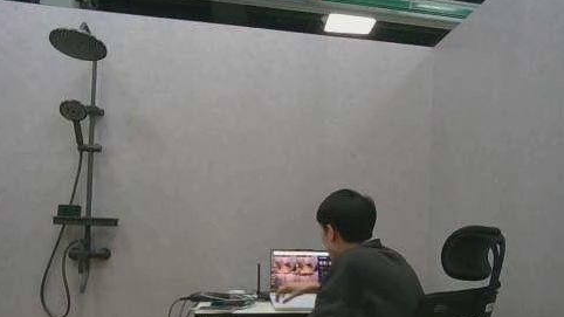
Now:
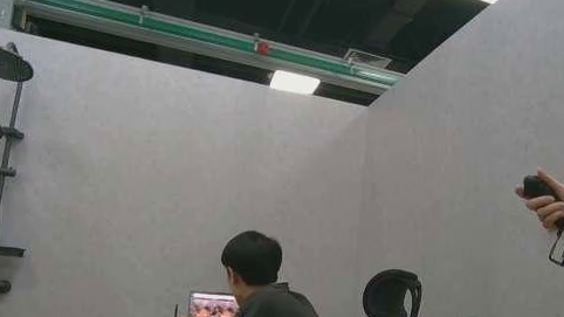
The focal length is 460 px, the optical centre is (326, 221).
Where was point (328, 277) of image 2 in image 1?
[401, 228]
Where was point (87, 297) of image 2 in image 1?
[177, 259]
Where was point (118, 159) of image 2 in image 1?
[191, 126]
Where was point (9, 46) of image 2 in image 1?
[83, 26]
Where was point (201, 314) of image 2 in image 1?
[282, 270]
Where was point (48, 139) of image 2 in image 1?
[126, 113]
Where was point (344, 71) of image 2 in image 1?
[403, 7]
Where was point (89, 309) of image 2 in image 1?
[180, 270]
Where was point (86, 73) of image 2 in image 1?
[152, 43]
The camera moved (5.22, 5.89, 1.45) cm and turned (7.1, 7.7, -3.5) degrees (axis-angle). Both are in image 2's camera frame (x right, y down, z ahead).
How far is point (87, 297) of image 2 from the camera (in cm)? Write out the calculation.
Same point in image 1: (177, 259)
Lens distortion: small
Corrected for the turn = (177, 259) rotated by (-7.1, -7.7, 3.5) degrees = (98, 309)
Shift in y = 309 - 297 = 12 px
Pixels from centre = 309 - 221 = 88 px
Depth = (focal length · move down - pixels from centre · move ahead) / shift = (460 · 5.89 - 88 · 1.45) / 12 = (2709.4 - 127.6) / 12 = 2581.8 / 12 = 215.2 cm
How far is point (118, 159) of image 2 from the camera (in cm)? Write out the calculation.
Same point in image 1: (191, 126)
Lens distortion: small
Corrected for the turn = (191, 126) rotated by (-7.1, -7.7, 3.5) degrees = (129, 171)
Shift in y = 171 - 159 = 12 px
Pixels from centre = 171 - 221 = -50 px
Depth = (focal length · move down - pixels from centre · move ahead) / shift = (460 · 5.89 - (-50) · 1.45) / 12 = (2709.4 - (-72.5)) / 12 = 2781.9 / 12 = 231.8 cm
